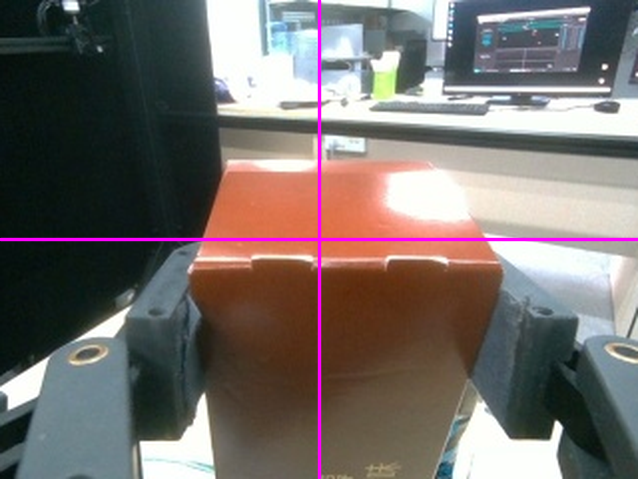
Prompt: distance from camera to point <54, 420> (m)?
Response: about 0.05 m

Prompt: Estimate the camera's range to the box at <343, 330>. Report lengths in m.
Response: about 0.08 m

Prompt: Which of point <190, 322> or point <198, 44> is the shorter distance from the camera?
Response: point <190, 322>

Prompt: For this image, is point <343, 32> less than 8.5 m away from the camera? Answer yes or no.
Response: yes

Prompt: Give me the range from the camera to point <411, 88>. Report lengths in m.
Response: about 2.08 m

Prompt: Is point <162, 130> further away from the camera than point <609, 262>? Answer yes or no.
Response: no

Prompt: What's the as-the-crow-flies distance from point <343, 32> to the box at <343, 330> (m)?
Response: about 3.97 m

